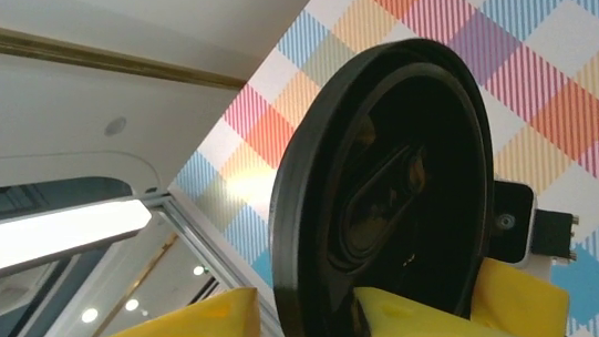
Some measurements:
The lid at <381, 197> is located 2 inches from the end effector's fingertips.
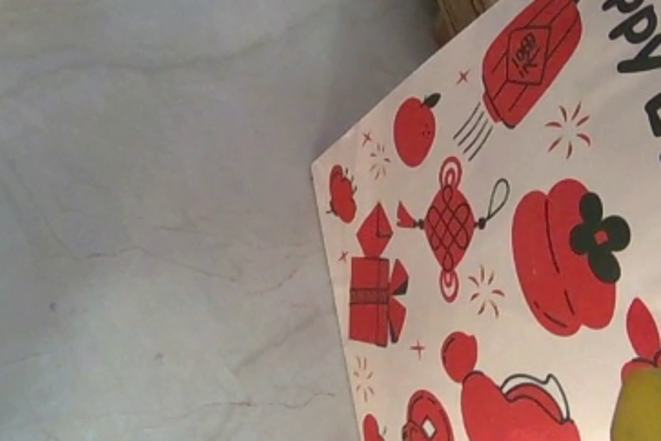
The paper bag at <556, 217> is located 8 inches from the end effector's fingertips.
